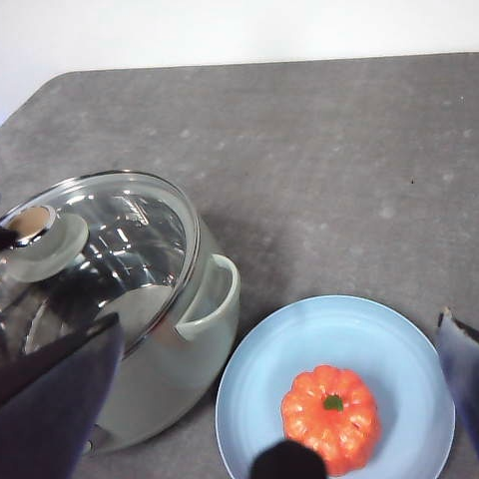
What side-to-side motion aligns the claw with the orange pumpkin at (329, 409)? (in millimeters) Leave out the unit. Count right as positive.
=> 37
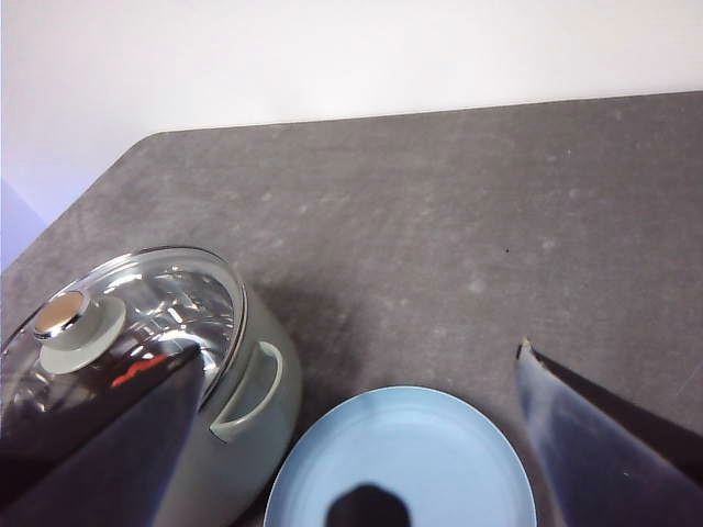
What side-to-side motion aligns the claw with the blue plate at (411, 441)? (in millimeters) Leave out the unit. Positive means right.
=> 43
